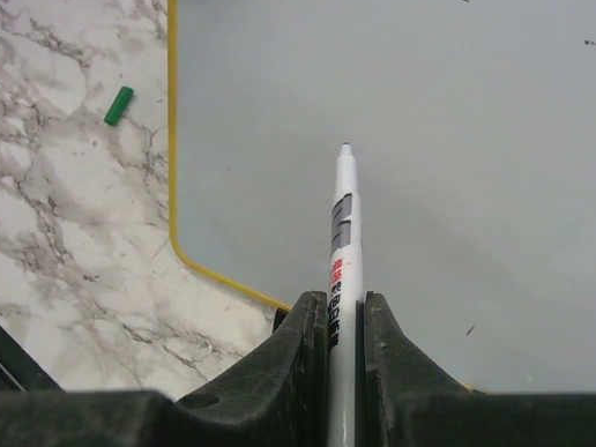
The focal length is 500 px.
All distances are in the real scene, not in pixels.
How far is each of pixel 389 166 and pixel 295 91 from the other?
73mm

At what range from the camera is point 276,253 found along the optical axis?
38.0 centimetres

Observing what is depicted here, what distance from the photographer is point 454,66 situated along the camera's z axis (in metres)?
0.257

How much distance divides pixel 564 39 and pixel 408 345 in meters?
0.201

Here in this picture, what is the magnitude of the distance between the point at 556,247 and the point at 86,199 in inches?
16.16

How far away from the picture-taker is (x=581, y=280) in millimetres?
276

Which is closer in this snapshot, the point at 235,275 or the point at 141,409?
the point at 141,409

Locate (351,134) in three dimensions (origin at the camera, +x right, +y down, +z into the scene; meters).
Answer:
(0.033, -0.054, 0.304)

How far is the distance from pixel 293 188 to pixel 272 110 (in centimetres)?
5.4

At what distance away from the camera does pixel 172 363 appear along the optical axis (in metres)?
0.423

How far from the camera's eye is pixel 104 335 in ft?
1.443

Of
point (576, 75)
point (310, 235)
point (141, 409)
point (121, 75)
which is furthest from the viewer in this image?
point (121, 75)

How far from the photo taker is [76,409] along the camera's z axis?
0.114 ft

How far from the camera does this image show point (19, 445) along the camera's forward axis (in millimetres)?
33

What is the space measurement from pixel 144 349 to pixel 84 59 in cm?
32.1

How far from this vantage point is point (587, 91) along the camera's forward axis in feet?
0.756

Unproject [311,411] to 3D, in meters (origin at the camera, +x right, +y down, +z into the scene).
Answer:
(0.003, 0.036, 0.096)

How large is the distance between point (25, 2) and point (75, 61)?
4.37 inches

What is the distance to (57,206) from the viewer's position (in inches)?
19.51

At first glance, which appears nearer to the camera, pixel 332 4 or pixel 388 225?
pixel 332 4

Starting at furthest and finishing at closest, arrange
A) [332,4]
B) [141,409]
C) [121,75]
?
[121,75], [332,4], [141,409]

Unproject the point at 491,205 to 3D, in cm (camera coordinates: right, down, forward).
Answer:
(11.3, -1.1, 28.2)

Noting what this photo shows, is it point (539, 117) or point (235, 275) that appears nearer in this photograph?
point (539, 117)
